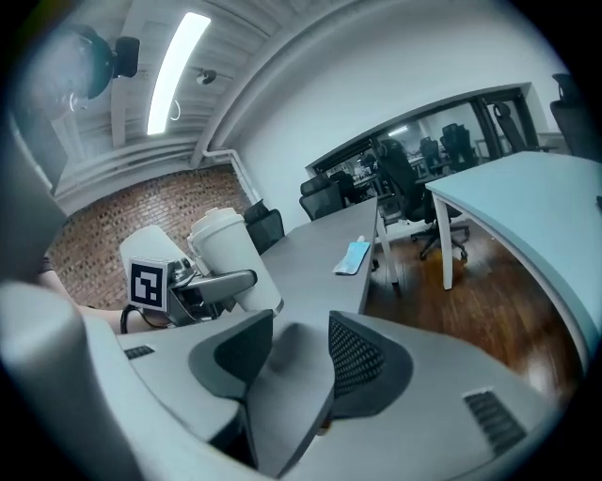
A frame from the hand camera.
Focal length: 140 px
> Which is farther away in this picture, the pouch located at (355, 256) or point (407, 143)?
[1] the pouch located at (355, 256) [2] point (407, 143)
2
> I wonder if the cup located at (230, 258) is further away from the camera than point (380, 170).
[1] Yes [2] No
2
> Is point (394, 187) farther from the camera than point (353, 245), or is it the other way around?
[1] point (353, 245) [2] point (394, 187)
2
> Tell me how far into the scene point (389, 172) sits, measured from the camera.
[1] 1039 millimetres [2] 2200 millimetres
1
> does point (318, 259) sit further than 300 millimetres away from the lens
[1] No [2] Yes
2
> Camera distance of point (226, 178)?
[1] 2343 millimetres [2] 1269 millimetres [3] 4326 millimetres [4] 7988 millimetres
1
